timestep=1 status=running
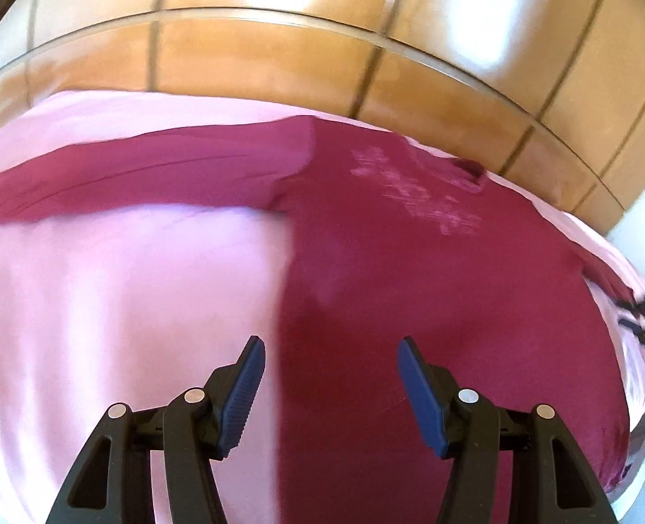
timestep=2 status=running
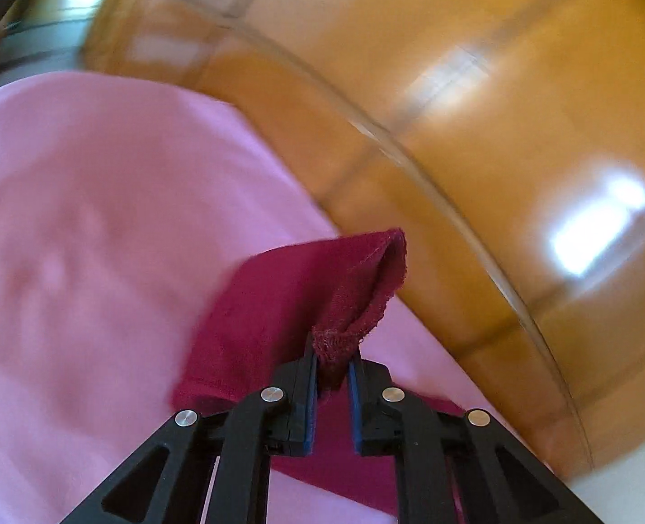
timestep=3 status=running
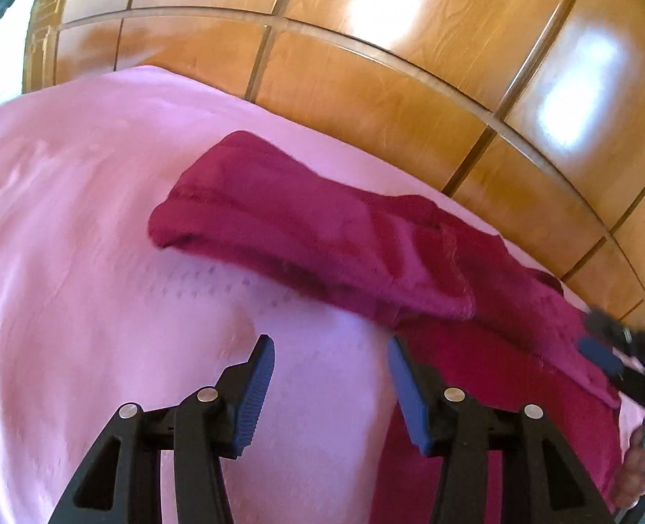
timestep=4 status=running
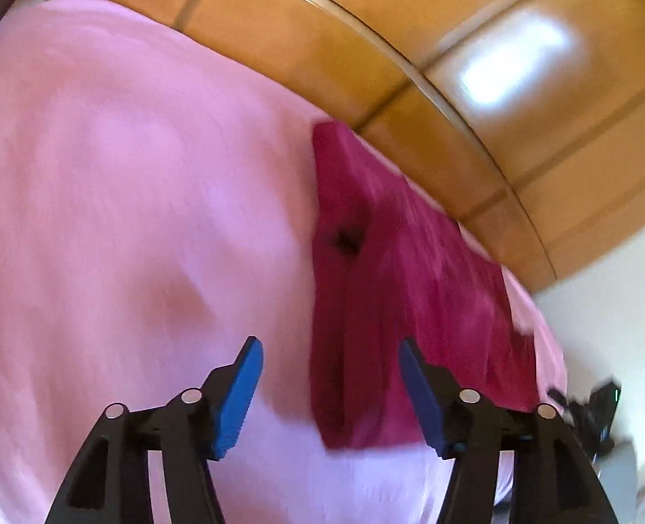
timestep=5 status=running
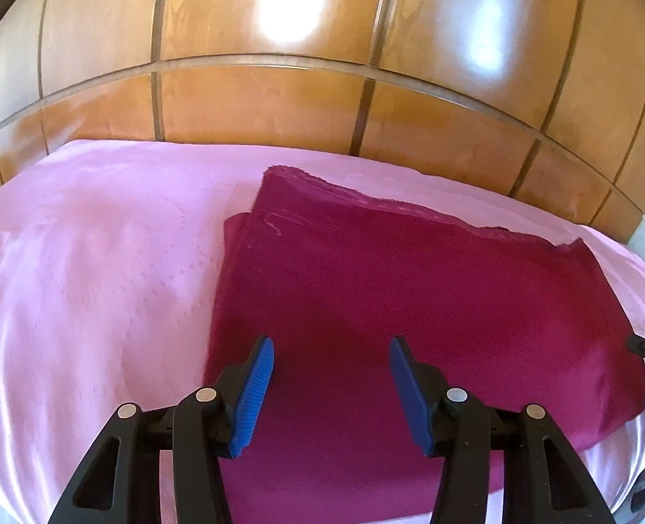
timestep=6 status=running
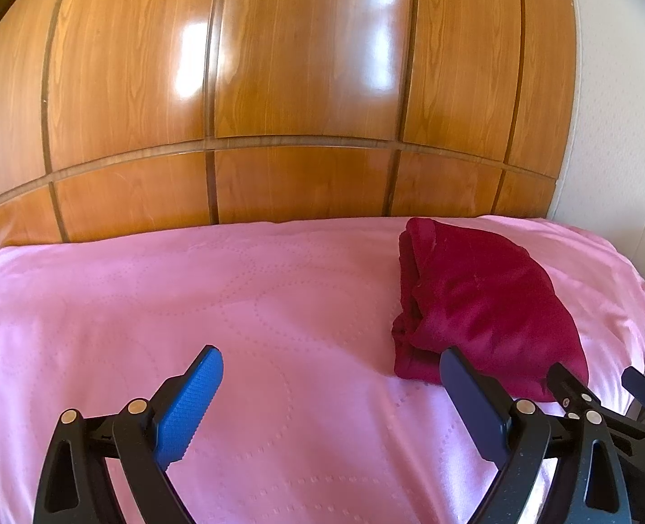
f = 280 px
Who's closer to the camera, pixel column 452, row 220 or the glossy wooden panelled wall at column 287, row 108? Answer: the glossy wooden panelled wall at column 287, row 108
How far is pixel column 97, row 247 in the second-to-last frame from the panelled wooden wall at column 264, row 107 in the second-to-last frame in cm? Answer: about 34.4 centimetres
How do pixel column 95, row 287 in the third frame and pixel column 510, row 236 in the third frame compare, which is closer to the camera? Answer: pixel column 95, row 287 in the third frame
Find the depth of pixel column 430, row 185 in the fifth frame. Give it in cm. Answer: about 40.6 centimetres
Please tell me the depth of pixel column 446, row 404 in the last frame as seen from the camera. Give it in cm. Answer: about 18.0 centimetres
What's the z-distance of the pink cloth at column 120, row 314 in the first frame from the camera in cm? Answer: about 11.7 centimetres
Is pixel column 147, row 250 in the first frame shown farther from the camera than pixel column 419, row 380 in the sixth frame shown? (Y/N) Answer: N
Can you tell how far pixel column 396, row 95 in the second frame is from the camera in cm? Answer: about 32.0 centimetres
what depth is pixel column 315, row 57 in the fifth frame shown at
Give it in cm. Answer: about 35.3 centimetres
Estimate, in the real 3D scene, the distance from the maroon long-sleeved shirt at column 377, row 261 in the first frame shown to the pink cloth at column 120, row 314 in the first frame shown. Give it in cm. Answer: about 16.0 centimetres
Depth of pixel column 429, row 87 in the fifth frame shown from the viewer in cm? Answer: about 37.9 centimetres
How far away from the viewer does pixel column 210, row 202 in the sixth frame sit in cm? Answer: about 49.6 centimetres
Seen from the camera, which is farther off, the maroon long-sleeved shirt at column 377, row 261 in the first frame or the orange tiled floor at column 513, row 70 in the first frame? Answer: the orange tiled floor
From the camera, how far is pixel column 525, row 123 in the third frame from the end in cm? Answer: about 41.1 centimetres
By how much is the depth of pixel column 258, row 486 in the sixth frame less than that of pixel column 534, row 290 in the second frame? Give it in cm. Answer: 24.1 centimetres
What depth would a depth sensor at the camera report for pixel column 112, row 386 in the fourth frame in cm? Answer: about 8.9 centimetres
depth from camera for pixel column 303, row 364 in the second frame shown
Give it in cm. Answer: about 9.7 centimetres
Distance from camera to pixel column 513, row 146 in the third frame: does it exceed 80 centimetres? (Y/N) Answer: N
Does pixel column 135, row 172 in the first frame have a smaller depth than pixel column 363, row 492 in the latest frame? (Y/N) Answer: N
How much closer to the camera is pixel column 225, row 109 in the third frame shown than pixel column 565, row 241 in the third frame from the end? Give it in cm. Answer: 34.6 centimetres
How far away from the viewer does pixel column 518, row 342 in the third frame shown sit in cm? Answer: about 20.1 centimetres
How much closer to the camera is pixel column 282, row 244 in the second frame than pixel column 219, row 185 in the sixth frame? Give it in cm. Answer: 17.2 centimetres
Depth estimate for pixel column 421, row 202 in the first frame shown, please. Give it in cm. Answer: about 23.9 centimetres
